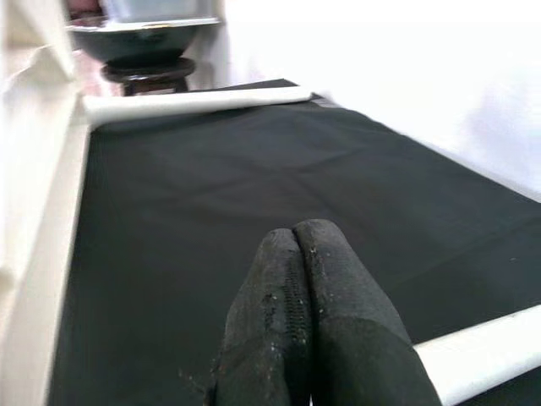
how far is it pixel x=245, y=330 to pixel x=367, y=288
(1) 38 millimeters
(2) 24 millimeters
-> (2) 24 millimeters
Find the distance between pixel x=329, y=254 and the camera.
(1) 141 millimeters
(2) 39 millimeters
(3) 74 millimeters
-> (3) 74 millimeters
Which of these two is further from the camera: pixel x=138, y=348, pixel x=245, y=330?
(1) pixel x=245, y=330
(2) pixel x=138, y=348
-> (2) pixel x=138, y=348
Which is nearer in depth, pixel x=367, y=288 or pixel x=474, y=101?
(1) pixel x=367, y=288
(2) pixel x=474, y=101
-> (1) pixel x=367, y=288
Tell me how far it is between pixel x=308, y=304 and pixel x=474, y=101.
(1) 274 millimeters
(2) 545 millimeters
(3) 138 millimeters
-> (2) 545 millimeters
Give the depth of pixel x=314, y=321 relative to the camera.
(1) 63 millimeters
(2) 31 millimeters
-> (1) 63 millimeters
What's the straight distance from pixel x=329, y=254 over to pixel x=138, y=348?
(1) 344 millimeters
(2) 227 millimeters
-> (2) 227 millimeters
i need the depth for pixel x=308, y=304
(1) 137 millimeters
(2) 66 millimeters
(3) 15 millimeters
(4) 31 millimeters
-> (2) 66 millimeters
